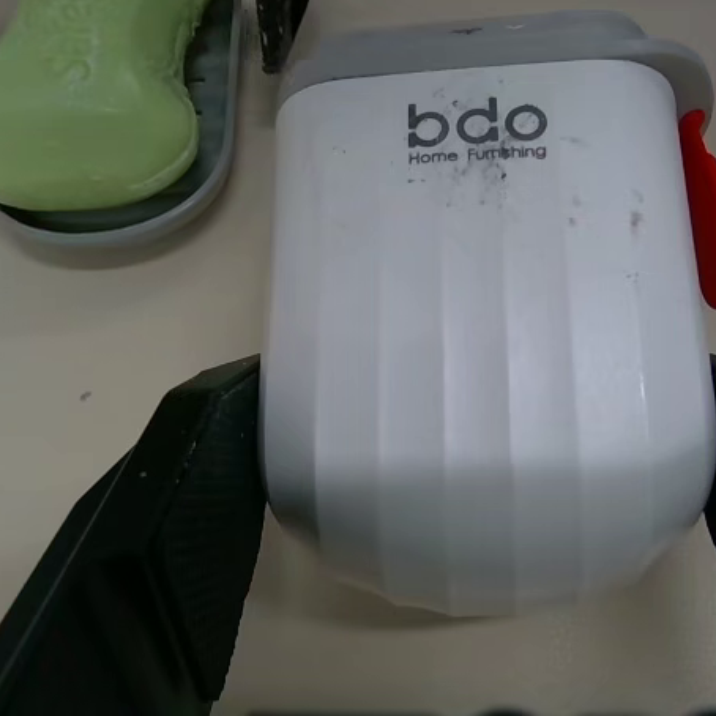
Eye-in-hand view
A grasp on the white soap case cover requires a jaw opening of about 5.7 cm.
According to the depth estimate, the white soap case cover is 7.3 cm from the camera.
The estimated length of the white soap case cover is 8.2 cm.
